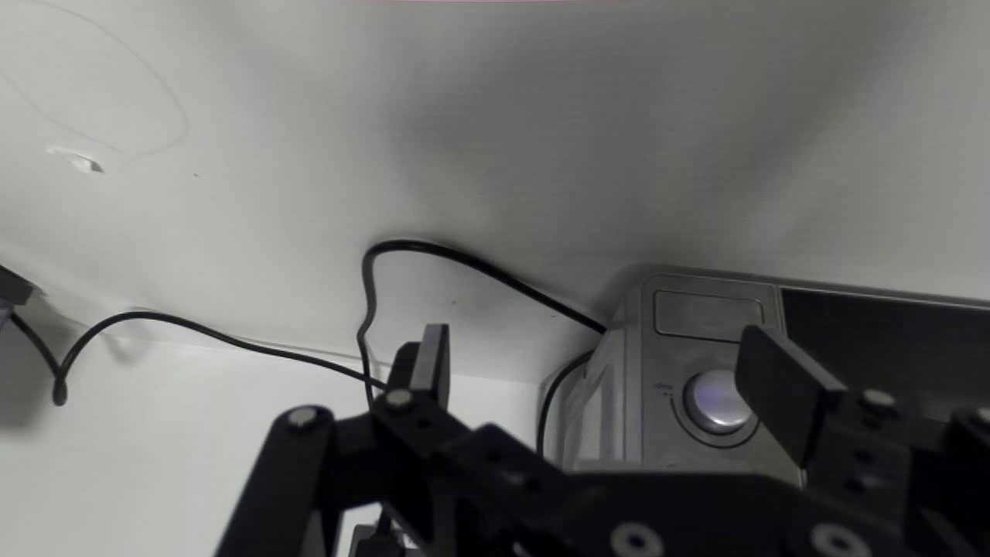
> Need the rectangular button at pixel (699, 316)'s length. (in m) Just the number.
0.059
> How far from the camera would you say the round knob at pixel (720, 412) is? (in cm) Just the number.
25.8
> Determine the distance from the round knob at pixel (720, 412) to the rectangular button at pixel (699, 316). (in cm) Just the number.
5.6
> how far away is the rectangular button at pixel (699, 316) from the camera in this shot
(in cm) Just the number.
29.2
